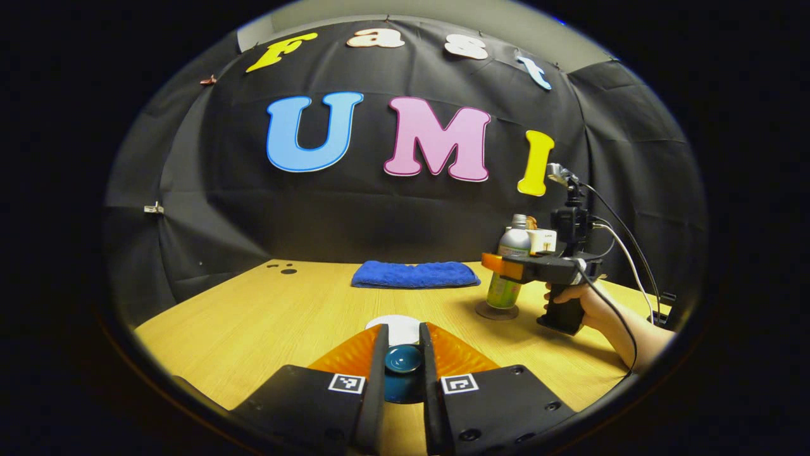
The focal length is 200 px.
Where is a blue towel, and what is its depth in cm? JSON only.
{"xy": [378, 274], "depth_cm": 54.2}
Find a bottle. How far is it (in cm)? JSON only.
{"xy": [516, 242], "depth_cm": 28.9}
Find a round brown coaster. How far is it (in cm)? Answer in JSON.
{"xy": [485, 309], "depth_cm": 36.1}
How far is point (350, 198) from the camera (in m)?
0.612
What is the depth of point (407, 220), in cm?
66.0
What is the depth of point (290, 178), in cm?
55.1
